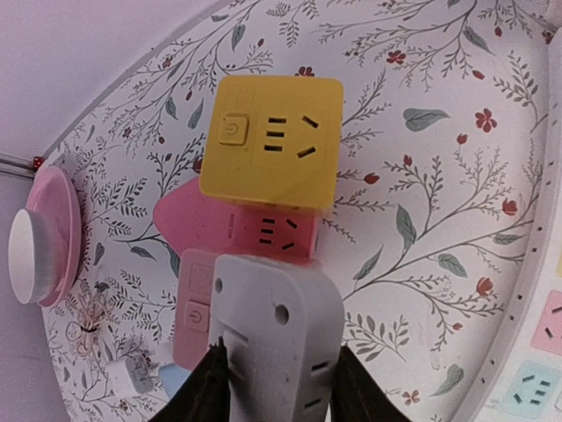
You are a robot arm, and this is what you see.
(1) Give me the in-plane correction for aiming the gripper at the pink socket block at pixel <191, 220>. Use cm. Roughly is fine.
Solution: 5 to the left and 0 up
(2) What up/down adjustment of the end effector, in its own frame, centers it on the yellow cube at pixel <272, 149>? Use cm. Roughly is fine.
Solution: 6 up
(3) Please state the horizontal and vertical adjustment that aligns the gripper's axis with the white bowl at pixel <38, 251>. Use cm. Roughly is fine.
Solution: 27 to the left and 7 down
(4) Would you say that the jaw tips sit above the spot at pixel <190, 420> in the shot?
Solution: Yes
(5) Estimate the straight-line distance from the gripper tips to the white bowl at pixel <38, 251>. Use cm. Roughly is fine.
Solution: 32
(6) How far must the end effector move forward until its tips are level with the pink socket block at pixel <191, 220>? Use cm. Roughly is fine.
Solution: 10
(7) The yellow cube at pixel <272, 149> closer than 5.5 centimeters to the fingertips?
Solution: No
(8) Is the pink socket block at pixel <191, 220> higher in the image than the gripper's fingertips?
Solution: Yes
